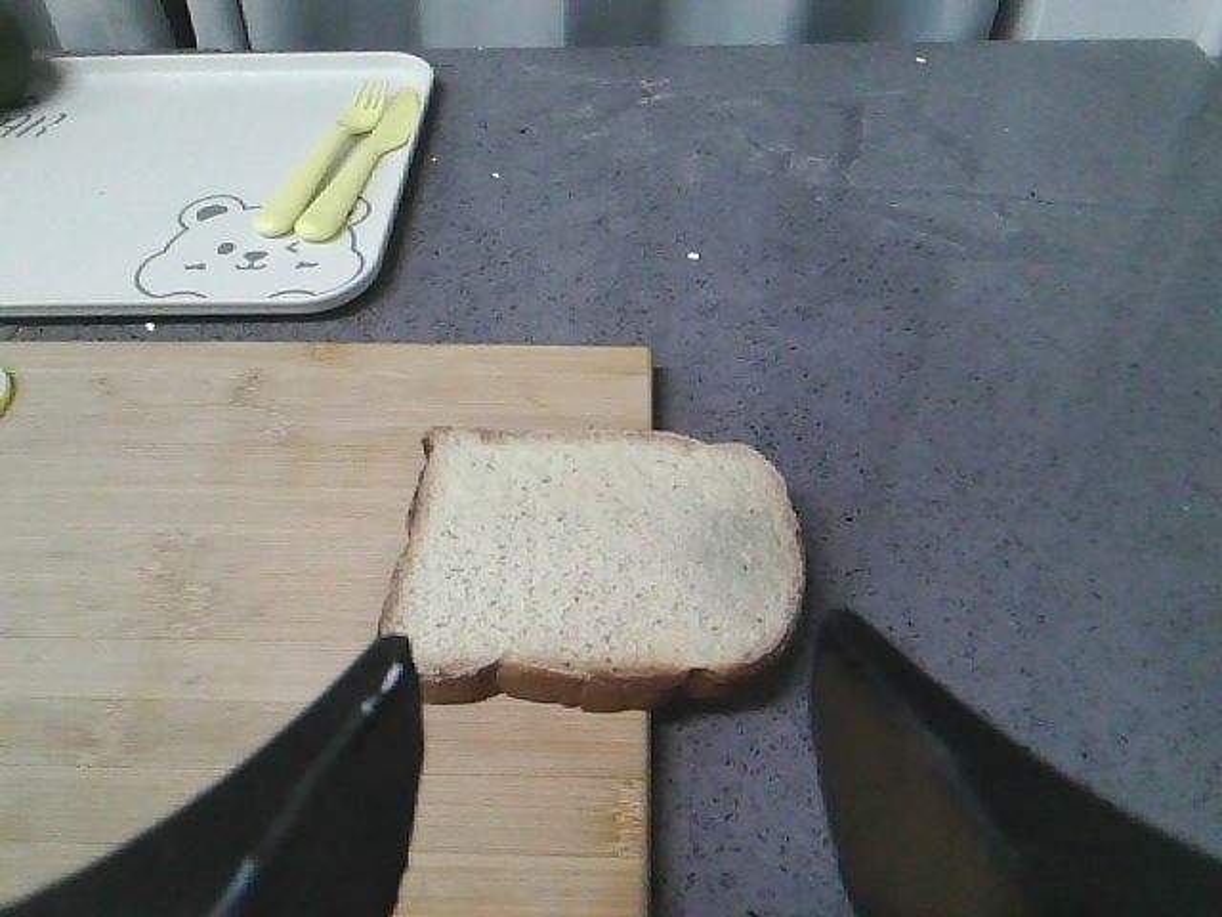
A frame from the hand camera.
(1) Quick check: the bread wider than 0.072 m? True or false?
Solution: True.
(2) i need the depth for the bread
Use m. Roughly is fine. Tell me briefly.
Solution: 0.31 m from the camera.
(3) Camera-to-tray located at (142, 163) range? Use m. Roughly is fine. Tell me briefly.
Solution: It's roughly 0.56 m from the lens.
